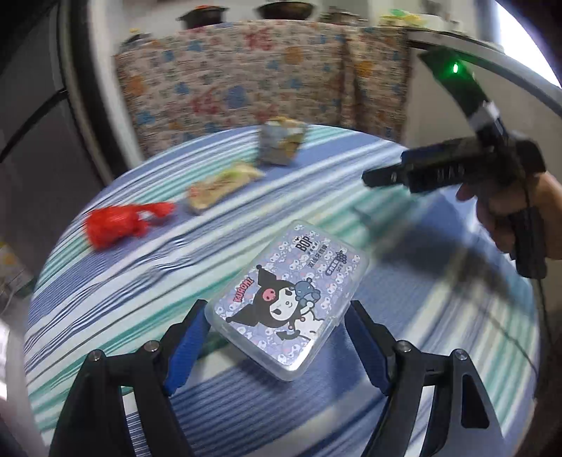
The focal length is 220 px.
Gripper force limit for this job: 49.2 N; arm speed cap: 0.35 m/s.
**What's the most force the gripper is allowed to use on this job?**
49.2 N

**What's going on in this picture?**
A black gripper reaches towards a cartoon-decorated tin on a striped cloth, with a few small items behind it and a hand holding a black device on the right.

**Say the depth of the point at (190, 384). In centimeters, please.**
roughly 10.4 centimetres

**Report the depth value at the cartoon lid located at (292, 299). In centimeters, please.**
roughly 10.5 centimetres

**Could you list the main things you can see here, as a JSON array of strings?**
["tin with a cartoon lid", "striped cloth", "red crumpled item", "yellowish item", "tan and grey item", "patterned fabric", "black gripper fingers", "hand holding a black device", "pots"]

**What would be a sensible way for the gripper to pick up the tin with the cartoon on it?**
Grip it gently by opposite sides.

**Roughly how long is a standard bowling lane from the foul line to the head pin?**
About 18.3 metres (60 feet)

